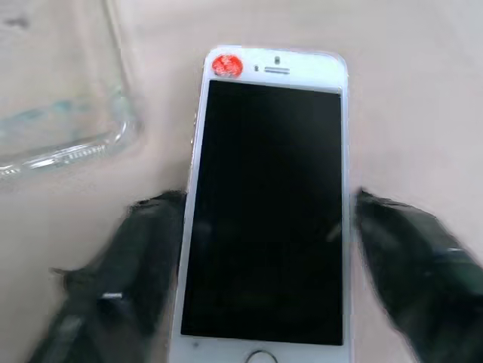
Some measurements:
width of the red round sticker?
1.1 cm.
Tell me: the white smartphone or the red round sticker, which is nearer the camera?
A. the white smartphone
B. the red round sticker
A
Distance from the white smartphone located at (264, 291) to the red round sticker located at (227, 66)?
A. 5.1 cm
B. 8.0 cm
B
